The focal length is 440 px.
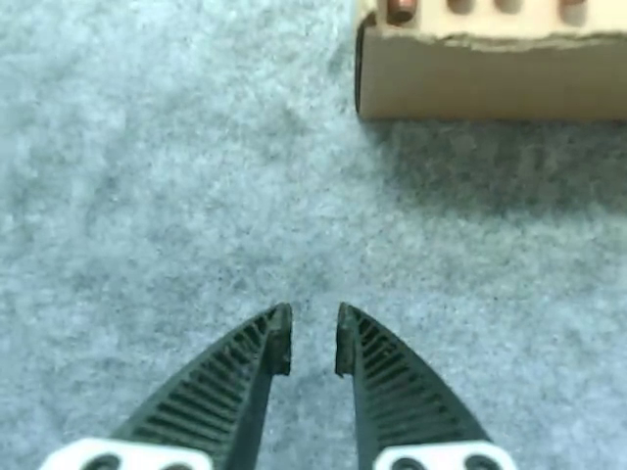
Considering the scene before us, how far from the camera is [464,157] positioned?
0.469ft

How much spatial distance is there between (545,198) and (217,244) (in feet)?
0.344

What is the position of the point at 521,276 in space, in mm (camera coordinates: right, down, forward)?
(61, 13, 137)

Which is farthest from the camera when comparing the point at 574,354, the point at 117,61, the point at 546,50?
the point at 117,61

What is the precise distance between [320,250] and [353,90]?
0.055 metres

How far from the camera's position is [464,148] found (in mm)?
143

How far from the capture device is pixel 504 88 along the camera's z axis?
12.1 cm

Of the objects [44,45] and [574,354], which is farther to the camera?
[44,45]

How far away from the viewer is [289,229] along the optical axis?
14.2cm

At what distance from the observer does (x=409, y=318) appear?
0.446 feet

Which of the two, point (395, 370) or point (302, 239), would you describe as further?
point (302, 239)

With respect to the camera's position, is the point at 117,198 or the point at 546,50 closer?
the point at 546,50

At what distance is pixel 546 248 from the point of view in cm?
13.8

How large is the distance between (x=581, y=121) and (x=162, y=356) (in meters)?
0.152

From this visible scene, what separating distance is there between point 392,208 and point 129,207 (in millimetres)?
85

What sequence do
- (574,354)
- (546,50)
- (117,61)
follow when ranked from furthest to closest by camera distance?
(117,61) → (574,354) → (546,50)

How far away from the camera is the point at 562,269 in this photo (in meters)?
0.137

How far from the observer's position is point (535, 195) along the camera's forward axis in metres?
0.140

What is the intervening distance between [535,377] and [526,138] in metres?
0.074

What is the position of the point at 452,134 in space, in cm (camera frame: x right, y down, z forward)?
(4.1, -3.3, 14.4)

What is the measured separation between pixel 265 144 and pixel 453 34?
0.070 meters

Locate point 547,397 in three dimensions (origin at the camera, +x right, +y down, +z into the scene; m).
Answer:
(0.066, 0.048, 0.132)

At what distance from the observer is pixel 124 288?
141 millimetres
